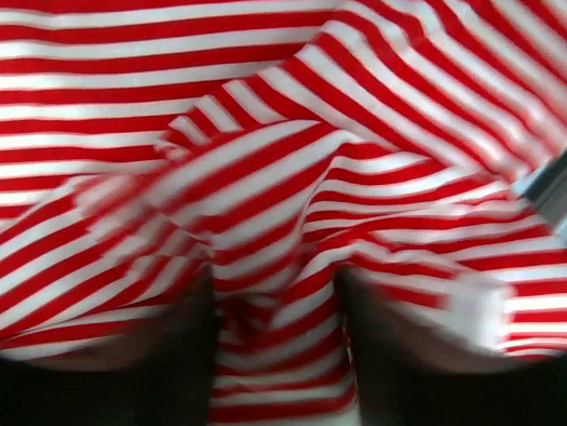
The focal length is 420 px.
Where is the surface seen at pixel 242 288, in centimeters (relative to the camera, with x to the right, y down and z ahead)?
(-1.2, 2.3, 12.6)

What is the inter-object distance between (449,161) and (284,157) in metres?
0.053

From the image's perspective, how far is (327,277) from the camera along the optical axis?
0.132 metres

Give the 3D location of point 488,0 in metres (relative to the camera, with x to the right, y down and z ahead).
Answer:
(0.064, -0.066, 0.130)

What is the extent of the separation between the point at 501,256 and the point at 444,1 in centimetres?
8.2

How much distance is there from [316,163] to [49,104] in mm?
87

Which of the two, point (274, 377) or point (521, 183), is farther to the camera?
point (521, 183)

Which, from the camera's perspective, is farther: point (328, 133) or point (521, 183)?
point (521, 183)

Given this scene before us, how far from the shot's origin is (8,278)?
13.0 centimetres

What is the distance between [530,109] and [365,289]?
0.261 ft

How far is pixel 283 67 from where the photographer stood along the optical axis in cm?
13.0

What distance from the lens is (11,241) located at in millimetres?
133

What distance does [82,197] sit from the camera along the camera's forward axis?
0.436ft

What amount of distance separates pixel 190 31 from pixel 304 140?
5.0 cm

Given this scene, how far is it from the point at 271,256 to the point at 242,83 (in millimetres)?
53

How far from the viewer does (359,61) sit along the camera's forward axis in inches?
5.08

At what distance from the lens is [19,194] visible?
0.137 m

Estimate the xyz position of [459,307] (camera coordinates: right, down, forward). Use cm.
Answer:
(5.2, 2.8, 12.3)

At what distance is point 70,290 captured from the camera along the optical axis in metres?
0.130

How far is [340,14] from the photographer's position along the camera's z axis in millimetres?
129
